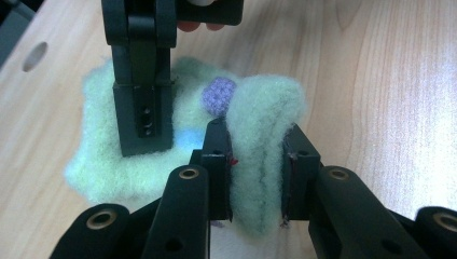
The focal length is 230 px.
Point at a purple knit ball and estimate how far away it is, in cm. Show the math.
Position in the image: (218, 92)
Opposite edges: (210, 114), (223, 77)
Apparent size = √((223 − 210)² + (114 − 77)²) = 39 px
Real size ≈ 1.6 cm
Distance from the camera = focal length × real size ÷ apparent size = 230 × 1.6 ÷ 39 = 9.4 cm
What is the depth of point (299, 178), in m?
0.074
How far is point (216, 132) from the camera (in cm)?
8.7
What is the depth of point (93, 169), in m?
0.095
